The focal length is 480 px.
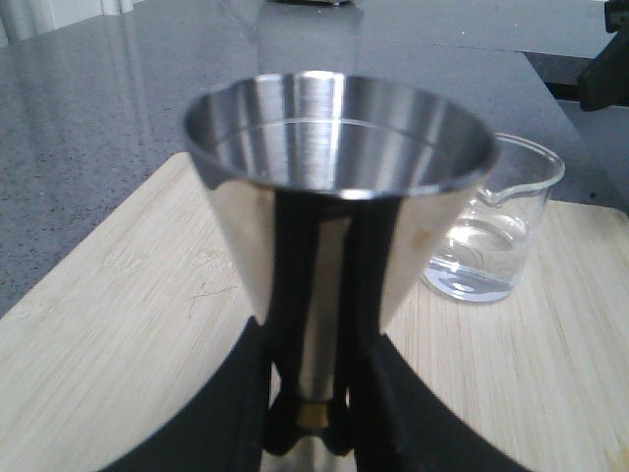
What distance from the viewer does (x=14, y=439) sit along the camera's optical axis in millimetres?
149

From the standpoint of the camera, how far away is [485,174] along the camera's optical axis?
0.220 ft

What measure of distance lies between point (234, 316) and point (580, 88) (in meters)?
0.211

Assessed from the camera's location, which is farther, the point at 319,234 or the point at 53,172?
the point at 53,172

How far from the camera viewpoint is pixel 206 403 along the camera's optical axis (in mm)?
73

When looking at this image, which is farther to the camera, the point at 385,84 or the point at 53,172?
the point at 53,172

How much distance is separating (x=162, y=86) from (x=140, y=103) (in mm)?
54

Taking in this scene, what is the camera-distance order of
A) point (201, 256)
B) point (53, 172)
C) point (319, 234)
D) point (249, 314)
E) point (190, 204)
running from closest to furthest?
1. point (319, 234)
2. point (249, 314)
3. point (201, 256)
4. point (190, 204)
5. point (53, 172)

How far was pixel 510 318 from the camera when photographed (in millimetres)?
208

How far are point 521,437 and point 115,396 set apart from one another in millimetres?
136

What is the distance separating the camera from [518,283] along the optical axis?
222mm

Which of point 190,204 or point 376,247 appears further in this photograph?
point 190,204

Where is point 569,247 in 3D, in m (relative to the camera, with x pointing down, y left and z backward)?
(0.016, -0.132, -0.254)

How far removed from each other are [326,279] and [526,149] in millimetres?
173

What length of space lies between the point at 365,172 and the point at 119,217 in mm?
189

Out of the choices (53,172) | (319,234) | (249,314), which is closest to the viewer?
(319,234)

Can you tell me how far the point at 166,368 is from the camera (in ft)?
0.577

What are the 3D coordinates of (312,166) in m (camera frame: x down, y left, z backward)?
(-0.010, 0.001, -0.100)

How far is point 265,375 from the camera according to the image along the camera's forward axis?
0.087 meters

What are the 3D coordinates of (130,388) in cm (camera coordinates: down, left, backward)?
(5.9, 6.3, -16.8)

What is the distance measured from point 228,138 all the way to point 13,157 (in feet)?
1.034

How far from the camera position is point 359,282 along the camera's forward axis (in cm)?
6.8

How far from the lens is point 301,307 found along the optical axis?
0.073m
